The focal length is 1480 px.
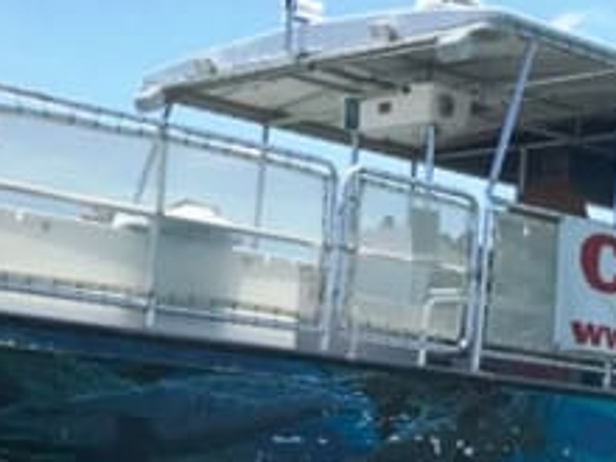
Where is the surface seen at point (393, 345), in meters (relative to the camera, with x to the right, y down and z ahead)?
(0.49, 0.66, 8.56)

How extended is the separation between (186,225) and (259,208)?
0.51 meters

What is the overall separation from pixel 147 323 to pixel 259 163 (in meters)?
1.10

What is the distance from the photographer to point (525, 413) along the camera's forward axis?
28.8ft

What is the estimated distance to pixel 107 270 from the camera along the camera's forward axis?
7.58 meters

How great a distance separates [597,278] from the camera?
931 centimetres

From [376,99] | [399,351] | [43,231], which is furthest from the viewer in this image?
[376,99]

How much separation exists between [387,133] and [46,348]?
4435 millimetres

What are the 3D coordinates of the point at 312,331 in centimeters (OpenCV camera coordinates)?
(2, 56, 821)

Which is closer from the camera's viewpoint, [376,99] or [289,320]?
[289,320]

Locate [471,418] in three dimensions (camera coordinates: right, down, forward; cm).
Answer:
(95, 109, 855)

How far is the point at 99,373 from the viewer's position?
7.30 metres

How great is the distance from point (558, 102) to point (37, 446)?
538cm

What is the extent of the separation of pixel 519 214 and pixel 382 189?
3.72 ft

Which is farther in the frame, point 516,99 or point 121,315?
point 516,99

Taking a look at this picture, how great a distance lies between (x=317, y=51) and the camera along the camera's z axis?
9771mm

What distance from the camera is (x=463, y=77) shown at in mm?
10481

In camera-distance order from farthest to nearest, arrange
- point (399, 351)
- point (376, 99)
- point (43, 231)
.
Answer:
point (376, 99) → point (399, 351) → point (43, 231)

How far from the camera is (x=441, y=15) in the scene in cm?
902

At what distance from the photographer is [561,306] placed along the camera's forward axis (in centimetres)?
911

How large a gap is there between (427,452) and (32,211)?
2641mm

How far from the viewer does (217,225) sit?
25.8ft
